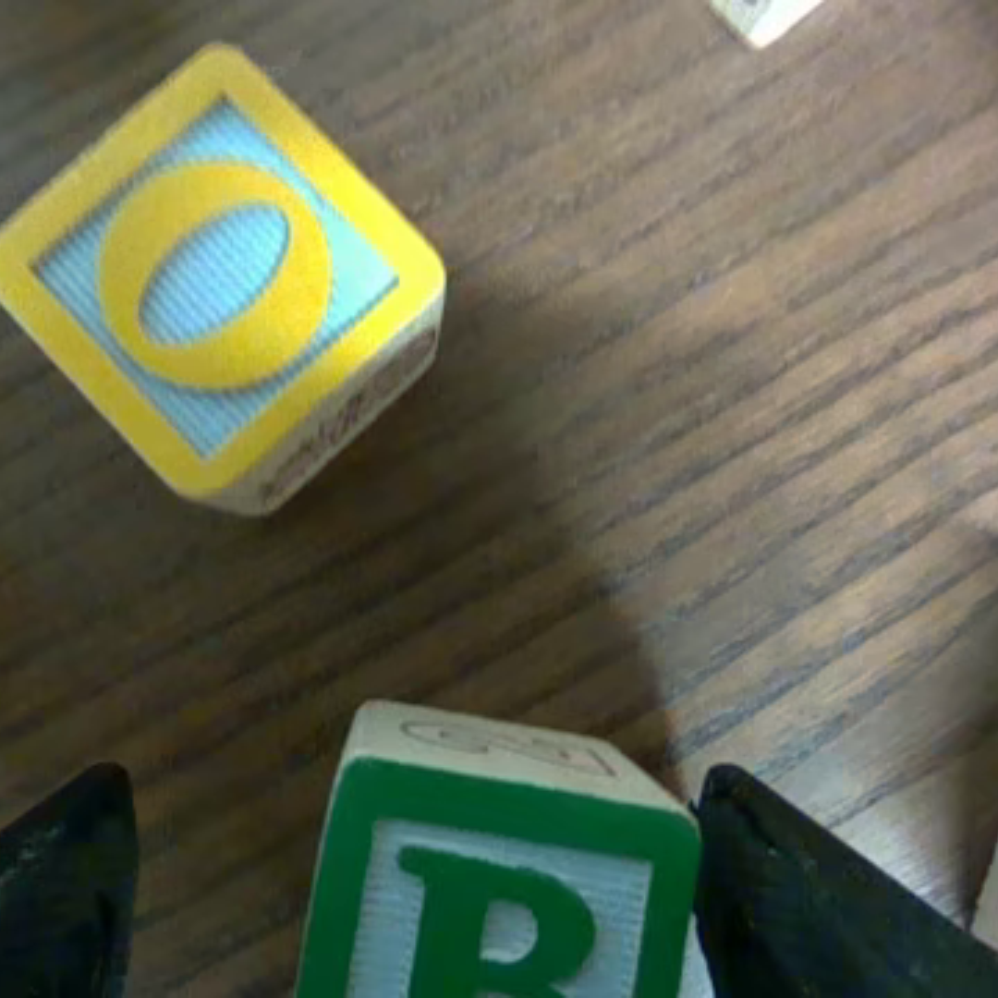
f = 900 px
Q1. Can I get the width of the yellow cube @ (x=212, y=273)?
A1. The yellow cube @ (x=212, y=273): about 3 cm.

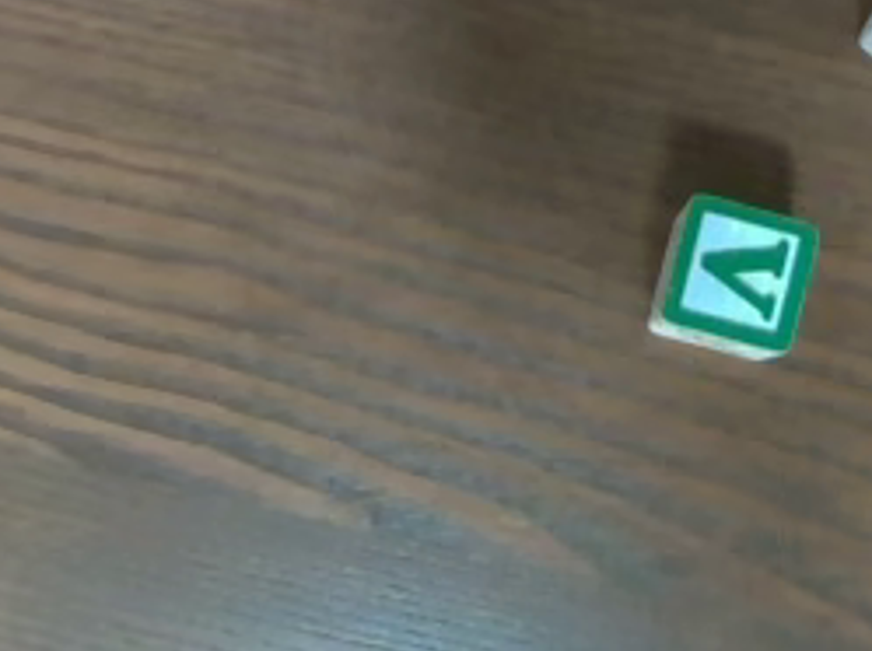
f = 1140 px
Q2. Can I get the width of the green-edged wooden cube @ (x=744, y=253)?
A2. The green-edged wooden cube @ (x=744, y=253): about 3 cm.

